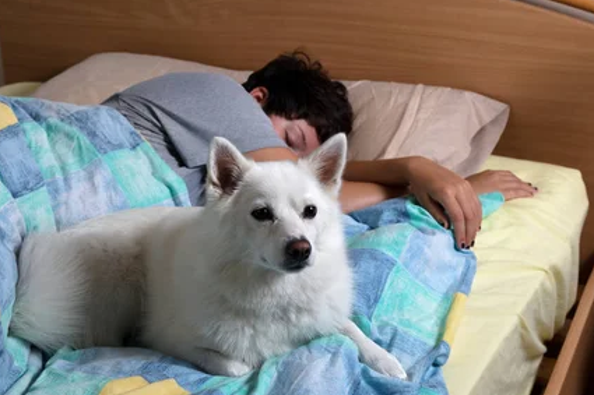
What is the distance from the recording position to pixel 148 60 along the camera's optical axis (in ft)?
8.65

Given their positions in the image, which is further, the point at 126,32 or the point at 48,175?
the point at 126,32

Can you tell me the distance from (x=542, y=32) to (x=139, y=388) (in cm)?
156

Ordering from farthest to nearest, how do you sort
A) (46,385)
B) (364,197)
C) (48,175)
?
(364,197) > (48,175) > (46,385)

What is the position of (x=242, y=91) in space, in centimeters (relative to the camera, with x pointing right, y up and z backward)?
(-13, 25, -197)

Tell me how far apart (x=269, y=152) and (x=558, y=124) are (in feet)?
3.06

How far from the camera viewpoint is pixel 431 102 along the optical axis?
7.57 ft

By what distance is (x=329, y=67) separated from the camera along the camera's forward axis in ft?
8.36

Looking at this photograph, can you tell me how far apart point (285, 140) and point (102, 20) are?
1.08 metres

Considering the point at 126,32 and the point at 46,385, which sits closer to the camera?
the point at 46,385

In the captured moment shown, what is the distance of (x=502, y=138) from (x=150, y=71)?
1.08 m

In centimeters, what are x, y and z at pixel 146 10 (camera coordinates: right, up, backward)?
(-50, 62, -278)

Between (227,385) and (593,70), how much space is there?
1.46 metres

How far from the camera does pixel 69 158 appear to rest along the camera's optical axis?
5.35 feet

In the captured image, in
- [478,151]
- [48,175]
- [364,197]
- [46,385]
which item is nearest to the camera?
[46,385]

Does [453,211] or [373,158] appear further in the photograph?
[373,158]

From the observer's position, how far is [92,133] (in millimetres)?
1691

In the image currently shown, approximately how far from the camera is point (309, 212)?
4.30ft

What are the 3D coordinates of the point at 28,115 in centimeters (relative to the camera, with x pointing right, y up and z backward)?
(-53, 16, -164)

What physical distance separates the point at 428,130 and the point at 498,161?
0.23 meters

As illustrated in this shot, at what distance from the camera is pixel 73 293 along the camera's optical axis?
54.8 inches

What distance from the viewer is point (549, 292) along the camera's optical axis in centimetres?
179

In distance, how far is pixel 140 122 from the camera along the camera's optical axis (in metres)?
1.92
